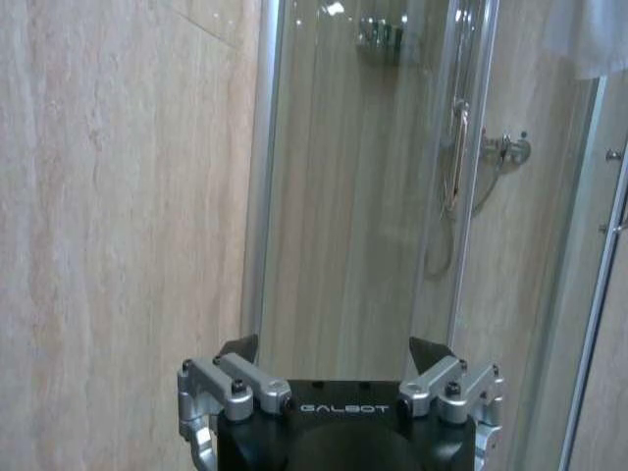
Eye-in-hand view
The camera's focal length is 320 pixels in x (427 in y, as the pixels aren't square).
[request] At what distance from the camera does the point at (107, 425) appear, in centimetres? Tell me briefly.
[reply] Roughly 46 cm.
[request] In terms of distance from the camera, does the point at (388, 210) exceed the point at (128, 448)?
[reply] Yep.
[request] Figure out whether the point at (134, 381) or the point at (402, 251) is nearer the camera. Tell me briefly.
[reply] The point at (134, 381), it seems.
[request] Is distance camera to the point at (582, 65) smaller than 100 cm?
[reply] Yep.
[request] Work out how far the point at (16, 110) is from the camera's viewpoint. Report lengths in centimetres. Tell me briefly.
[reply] 33 cm, roughly.
